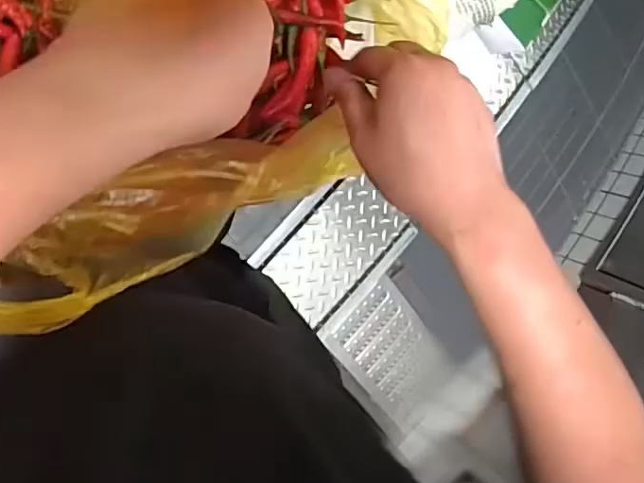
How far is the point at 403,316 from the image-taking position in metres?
1.530

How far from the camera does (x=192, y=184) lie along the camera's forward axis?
312mm

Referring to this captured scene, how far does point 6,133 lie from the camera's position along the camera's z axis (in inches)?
7.14

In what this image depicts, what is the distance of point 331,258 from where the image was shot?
1.377 meters

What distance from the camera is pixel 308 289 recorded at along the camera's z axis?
53.37 inches

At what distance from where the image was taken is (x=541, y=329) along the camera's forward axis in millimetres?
297

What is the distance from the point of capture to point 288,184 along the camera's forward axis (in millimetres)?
343

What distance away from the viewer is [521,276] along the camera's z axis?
30.4 cm
